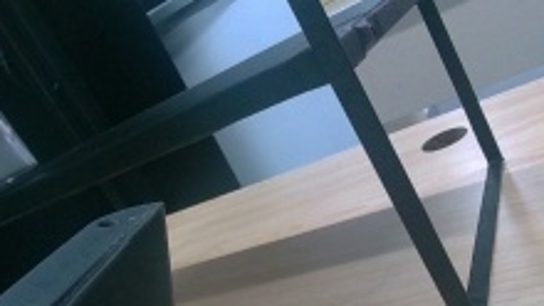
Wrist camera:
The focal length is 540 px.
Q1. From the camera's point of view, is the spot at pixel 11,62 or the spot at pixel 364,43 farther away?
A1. spot at pixel 11,62

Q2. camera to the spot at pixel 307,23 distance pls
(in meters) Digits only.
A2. 0.211

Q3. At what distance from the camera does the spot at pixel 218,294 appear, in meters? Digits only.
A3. 0.460

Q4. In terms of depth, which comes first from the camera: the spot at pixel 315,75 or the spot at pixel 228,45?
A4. spot at pixel 315,75

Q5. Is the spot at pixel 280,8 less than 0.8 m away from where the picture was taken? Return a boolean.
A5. false

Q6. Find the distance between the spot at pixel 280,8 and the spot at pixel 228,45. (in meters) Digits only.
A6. 0.237

